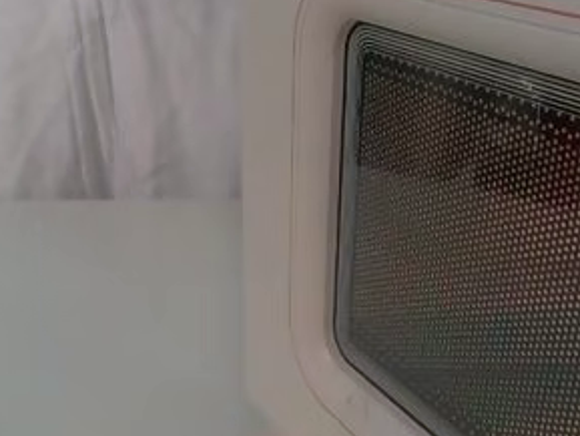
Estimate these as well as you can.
In this picture, how far from the camera is the spot at (183,3)? Answer: ~64.0 cm
What is the depth value of the spot at (43,314)? Answer: ~47.4 cm
So is the spot at (448,55) further from the camera than 9 cm, would you say? Yes or no? Answer: yes
Tell me how far into the scene the spot at (45,141) sits, measured from the camera. Answer: ~67.5 cm
Assess if the spot at (302,246) is at a larger distance from the camera than the spot at (434,171). Yes or no? Answer: yes
